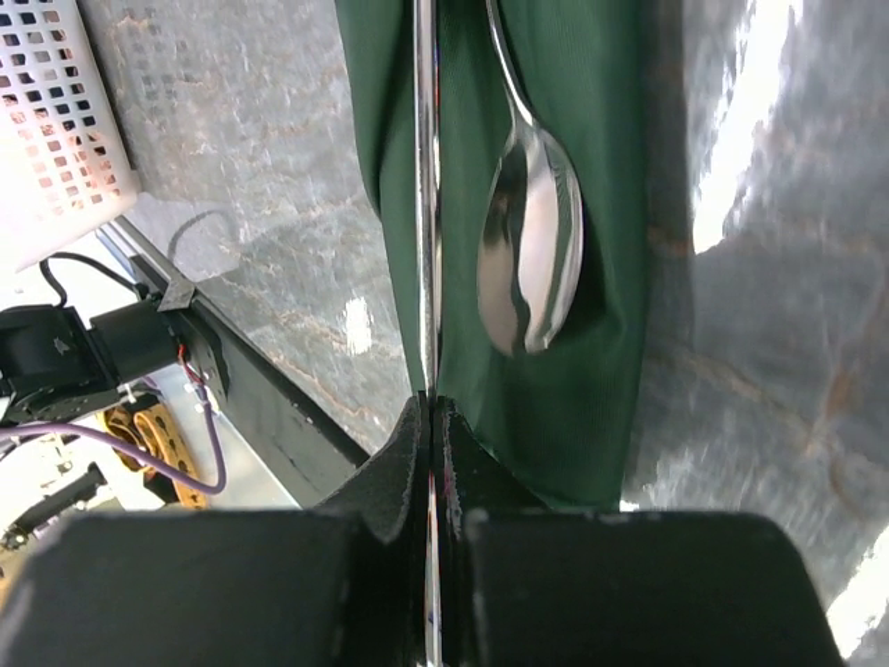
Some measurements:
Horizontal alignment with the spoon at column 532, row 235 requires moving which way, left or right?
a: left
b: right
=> b
